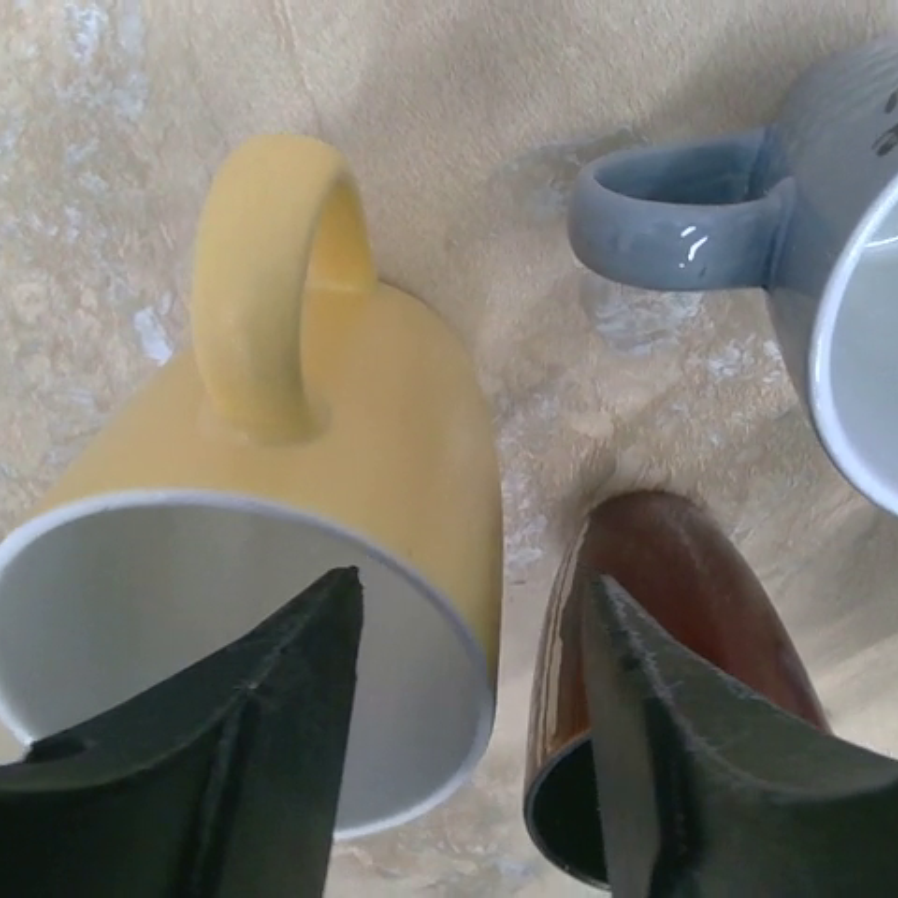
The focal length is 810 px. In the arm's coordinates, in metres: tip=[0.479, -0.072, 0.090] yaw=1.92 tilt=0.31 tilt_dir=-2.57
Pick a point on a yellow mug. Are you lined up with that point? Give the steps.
Yellow mug: at (294, 459)
Spot straight below the gripper: (470, 587)
Error right in the picture: about -0.020 m
Error up in the picture: about 0.040 m
Picture right, in the arm's axes = (cos(yaw), sin(yaw)) = (cos(1.92), sin(1.92)) = (-0.342, 0.940)
Picture up, in the arm's axes = (-sin(yaw), cos(yaw)) = (-0.940, -0.342)
Move = error right * picture right + error up * picture up = -0.020 * (-0.342, 0.940) + 0.040 * (-0.940, -0.342) = (-0.031, -0.032) m
Goal = tip + move = (0.479, -0.072) + (-0.031, -0.032) = (0.448, -0.104) m
Length of the move = sqrt((-0.031)^2 + (-0.032)^2) = 0.045 m
Lined up (within 0.02 m)? 0.045 >= 0.02, so no
